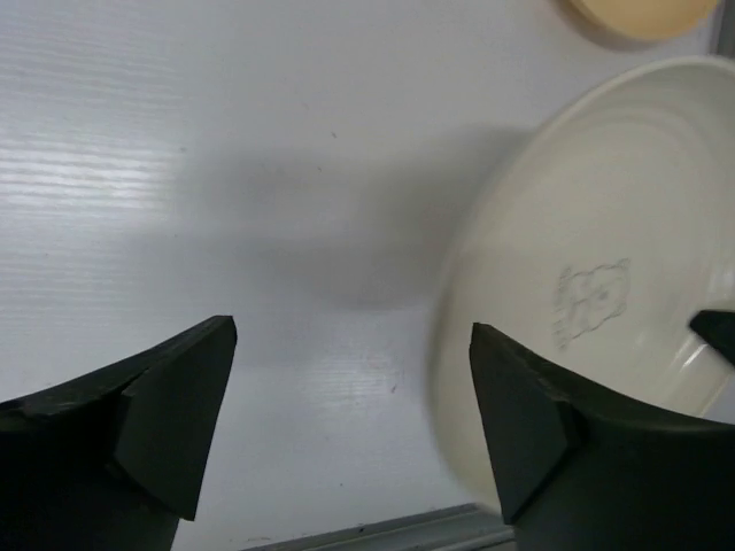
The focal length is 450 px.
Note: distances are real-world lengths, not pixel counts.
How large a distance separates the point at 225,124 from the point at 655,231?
0.23 metres

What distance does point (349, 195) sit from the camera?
0.29 meters

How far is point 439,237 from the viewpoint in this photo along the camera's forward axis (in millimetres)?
315

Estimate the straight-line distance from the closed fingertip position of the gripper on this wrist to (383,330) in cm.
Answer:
16.5

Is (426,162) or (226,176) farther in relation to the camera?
(426,162)

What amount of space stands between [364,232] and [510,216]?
0.468 feet

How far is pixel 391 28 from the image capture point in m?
0.28

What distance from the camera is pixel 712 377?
0.23 m

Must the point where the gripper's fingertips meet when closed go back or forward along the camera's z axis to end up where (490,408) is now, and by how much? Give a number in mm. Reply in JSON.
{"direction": "back", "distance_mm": 26}

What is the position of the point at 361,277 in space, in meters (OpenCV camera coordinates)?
(-0.004, -0.002, 0.299)

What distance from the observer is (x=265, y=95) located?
0.26 metres

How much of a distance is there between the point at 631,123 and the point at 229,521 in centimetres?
31.9

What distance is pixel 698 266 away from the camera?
0.730ft

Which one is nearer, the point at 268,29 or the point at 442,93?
the point at 268,29

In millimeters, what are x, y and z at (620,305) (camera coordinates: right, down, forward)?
(121, 12, 213)

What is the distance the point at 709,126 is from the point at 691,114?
0.01 meters

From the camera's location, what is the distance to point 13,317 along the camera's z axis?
0.23 m

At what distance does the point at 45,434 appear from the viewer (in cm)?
6.4

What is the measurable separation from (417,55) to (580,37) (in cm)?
13.7

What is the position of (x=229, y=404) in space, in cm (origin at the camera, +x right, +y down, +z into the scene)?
(-8.7, 7.8, 28.2)

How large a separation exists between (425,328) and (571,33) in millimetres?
240

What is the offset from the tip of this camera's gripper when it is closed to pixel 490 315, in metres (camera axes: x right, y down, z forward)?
(0.054, -0.003, 0.025)

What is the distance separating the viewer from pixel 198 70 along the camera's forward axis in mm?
241

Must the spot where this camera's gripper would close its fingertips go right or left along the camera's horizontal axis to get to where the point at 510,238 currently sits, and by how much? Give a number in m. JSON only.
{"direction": "right", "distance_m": 0.059}

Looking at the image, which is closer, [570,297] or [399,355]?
[570,297]

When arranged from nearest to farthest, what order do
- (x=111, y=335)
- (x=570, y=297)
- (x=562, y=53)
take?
(x=570, y=297) < (x=111, y=335) < (x=562, y=53)

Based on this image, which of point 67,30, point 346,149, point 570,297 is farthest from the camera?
point 346,149
